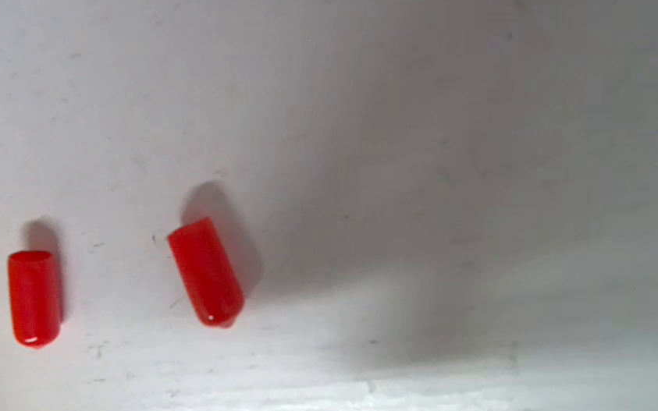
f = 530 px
Give me the range from the camera to the point at (649, 179). Use centimetres. Tell me briefly.
Around 11.4 cm.
i need the depth for the point at (5, 142)
Use centimetres. Tell me briefly.
12.2 cm from the camera.
From the camera, how far is the point at (362, 132)? Use centimetres. Tell me briefly.
Maybe 11.6 cm.
